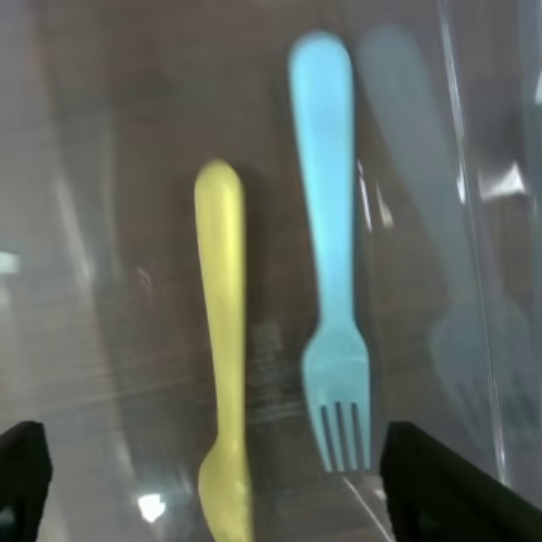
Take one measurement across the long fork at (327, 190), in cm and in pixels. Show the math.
Real size: about 17.4 cm
Edges: (320, 32), (340, 471)
Size in the image = sqrt((340 - 320)^2 + (471 - 32)^2) = 439 px
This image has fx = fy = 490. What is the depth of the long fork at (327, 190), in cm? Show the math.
Depth = focal length * real size / size in the image = 490 * 17.4 / 439 = 19.4 cm
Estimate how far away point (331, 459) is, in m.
0.201
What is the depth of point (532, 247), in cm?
19.1
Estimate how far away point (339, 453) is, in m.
0.200
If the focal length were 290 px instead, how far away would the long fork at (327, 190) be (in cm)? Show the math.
Depth = focal length * real size / size in the image = 290 * 17.4 / 439 = 11.5 cm
